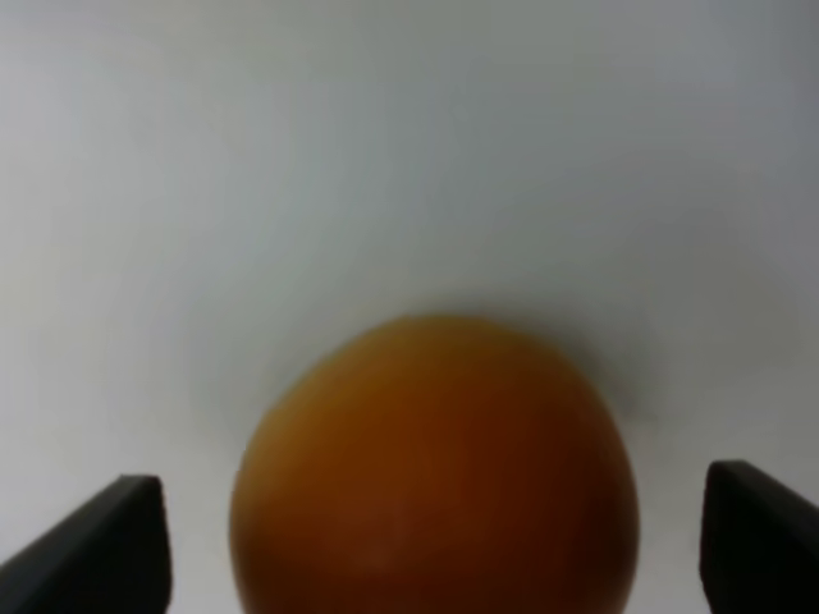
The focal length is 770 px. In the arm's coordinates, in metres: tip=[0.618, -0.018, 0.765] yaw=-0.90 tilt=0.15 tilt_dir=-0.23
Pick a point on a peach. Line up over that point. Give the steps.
Peach: at (435, 475)
Where the gripper would land: (437, 509)
Error right in the image ~ -0.002 m
Error up in the image ~ 0.013 m
Image right, in the arm's axes = (cos(yaw), sin(yaw)) = (cos(-0.90), sin(-0.90)) = (0.622, -0.783)
Image up, in the arm's axes = (-sin(yaw), cos(yaw)) = (0.783, 0.622)
Move = error right * image right + error up * image up = -0.002 * (0.622, -0.783) + 0.013 * (0.783, 0.622) = (0.009, 0.010) m
Target = tip + move = (0.618, -0.018) + (0.009, 0.010) = (0.627, -0.008) m
Length of the move = sqrt(0.009**2 + 0.010**2) = 0.013 m
Lined up before the move (within 0.02 m)? 0.013 < 0.02, so yes
